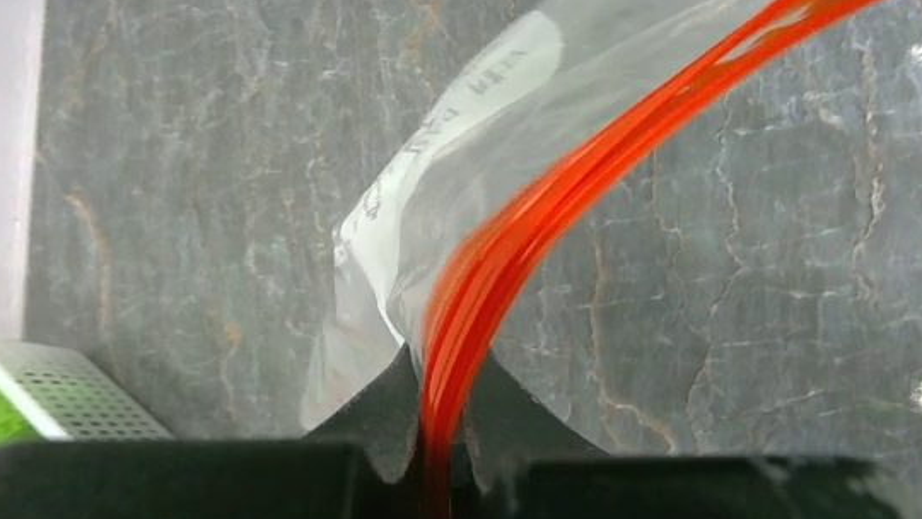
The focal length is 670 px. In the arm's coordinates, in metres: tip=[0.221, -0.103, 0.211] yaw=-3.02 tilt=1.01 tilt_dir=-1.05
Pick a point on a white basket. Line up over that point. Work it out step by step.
White basket: at (67, 400)
Where the gripper would land: (676, 283)
Error right in the picture ~ -0.382 m
Error up in the picture ~ -0.084 m
Picture right, in the arm's axes = (cos(yaw), sin(yaw)) = (cos(-3.02), sin(-3.02)) = (-0.993, -0.121)
Picture up, in the arm's axes = (-sin(yaw), cos(yaw)) = (0.121, -0.993)
Move = error right * picture right + error up * picture up = -0.382 * (-0.993, -0.121) + (-0.084) * (0.121, -0.993) = (0.369, 0.130) m
New position = tip + move = (0.221, -0.103) + (0.369, 0.130) = (0.590, 0.027) m
Length of the move = sqrt(0.369**2 + 0.130**2) = 0.391 m
Lined up before the move (within 0.02 m)? 0.391 >= 0.02, so no
